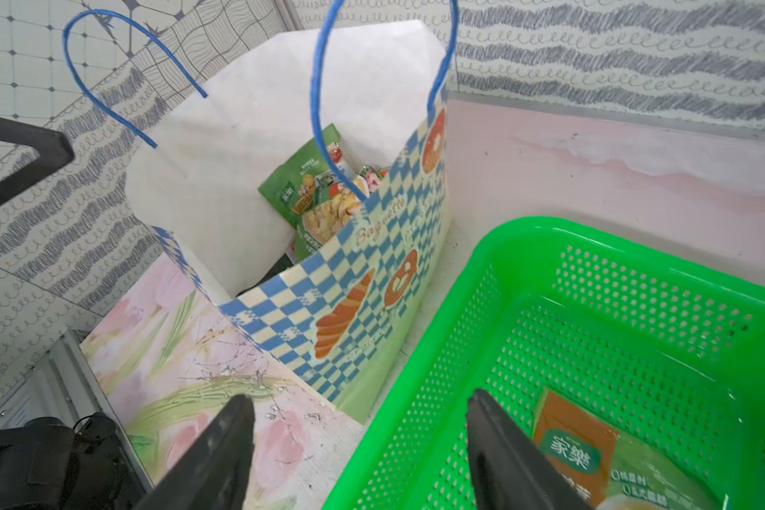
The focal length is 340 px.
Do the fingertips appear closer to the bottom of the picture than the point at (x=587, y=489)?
no
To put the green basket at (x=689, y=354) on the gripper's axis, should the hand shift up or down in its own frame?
down
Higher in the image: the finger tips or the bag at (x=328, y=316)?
the bag at (x=328, y=316)
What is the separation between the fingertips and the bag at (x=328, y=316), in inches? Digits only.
4.9
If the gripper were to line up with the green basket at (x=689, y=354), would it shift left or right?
right
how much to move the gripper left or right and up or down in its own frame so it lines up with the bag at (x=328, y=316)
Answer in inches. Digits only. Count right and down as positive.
[-0.7, 2.5]
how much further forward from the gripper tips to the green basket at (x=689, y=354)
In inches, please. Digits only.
6.3
